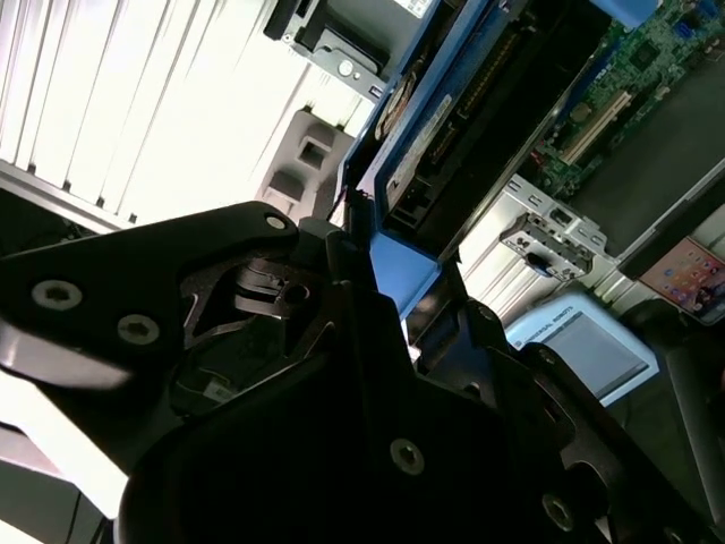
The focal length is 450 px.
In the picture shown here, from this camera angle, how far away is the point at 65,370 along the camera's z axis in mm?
63

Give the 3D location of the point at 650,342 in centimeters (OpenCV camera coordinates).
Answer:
(39.3, 10.0, 60.2)

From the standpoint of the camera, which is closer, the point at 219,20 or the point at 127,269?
the point at 127,269

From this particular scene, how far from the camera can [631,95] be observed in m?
0.45

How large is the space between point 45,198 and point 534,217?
21.51 inches

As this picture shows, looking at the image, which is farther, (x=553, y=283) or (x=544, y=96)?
(x=553, y=283)

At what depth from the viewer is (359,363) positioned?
78 millimetres

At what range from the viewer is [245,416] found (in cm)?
6.7

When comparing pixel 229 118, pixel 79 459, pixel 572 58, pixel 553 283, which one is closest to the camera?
pixel 79 459

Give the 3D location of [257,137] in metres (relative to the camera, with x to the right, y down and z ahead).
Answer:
(-0.113, -0.144, 0.491)

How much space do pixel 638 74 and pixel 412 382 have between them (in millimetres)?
497

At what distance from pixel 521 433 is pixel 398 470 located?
0.03 metres

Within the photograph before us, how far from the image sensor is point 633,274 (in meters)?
0.38

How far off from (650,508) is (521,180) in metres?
0.28

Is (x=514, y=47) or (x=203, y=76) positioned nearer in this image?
(x=514, y=47)

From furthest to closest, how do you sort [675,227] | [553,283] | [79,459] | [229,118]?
[553,283], [229,118], [675,227], [79,459]

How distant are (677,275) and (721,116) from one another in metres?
0.27

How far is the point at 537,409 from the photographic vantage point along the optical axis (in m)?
0.09

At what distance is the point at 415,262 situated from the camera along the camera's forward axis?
0.415 feet

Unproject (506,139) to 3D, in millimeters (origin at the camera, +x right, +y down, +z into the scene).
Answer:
(40, -36, 124)

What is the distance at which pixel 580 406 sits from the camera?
0.11m

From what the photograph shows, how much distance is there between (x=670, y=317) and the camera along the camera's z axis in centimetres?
60.9

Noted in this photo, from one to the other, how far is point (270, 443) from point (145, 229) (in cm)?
4.8
